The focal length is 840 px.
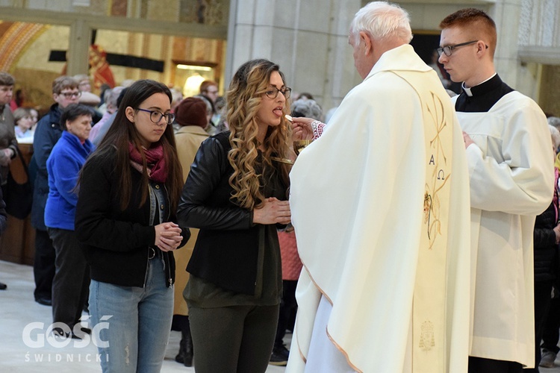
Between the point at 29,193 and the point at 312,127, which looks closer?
the point at 312,127

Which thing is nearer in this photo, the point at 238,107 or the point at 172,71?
the point at 238,107

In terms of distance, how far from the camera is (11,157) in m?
8.37

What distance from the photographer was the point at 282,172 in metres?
3.91

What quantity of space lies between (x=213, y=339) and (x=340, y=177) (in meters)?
1.04

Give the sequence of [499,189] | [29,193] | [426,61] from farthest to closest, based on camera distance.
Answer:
[426,61] > [29,193] > [499,189]

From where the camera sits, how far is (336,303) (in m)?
3.07

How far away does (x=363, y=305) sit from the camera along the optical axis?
10.2 feet

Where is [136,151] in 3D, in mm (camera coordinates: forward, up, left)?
(3922, 166, 672)

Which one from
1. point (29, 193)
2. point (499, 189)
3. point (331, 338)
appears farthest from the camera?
point (29, 193)

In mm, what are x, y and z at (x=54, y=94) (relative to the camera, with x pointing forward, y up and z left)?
(8133, 894, 2182)

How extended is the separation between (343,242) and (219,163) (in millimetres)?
849

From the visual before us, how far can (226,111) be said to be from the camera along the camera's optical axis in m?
3.90

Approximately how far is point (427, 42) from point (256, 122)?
9.33m

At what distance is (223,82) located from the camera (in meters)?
12.8

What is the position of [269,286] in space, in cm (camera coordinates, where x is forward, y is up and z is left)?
(375, -45, 5)

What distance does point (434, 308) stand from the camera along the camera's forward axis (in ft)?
10.7

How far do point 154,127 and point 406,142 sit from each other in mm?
1356

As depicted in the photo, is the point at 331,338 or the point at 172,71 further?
the point at 172,71

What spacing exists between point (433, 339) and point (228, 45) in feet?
31.0

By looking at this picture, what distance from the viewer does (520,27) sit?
42.3 feet

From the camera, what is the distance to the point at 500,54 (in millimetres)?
12852

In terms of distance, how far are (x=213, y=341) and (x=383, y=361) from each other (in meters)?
0.92
